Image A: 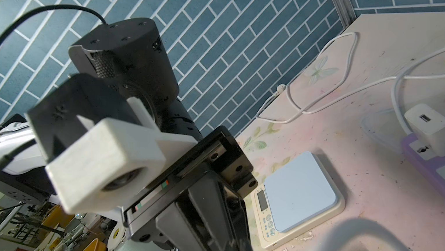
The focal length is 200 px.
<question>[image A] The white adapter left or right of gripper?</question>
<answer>right</answer>
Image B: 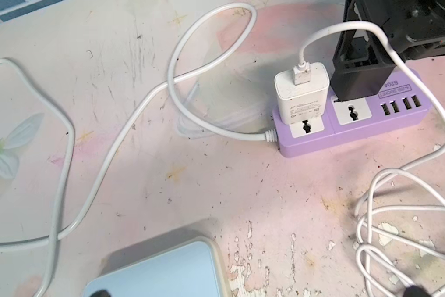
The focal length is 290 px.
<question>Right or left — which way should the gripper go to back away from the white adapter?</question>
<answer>left</answer>
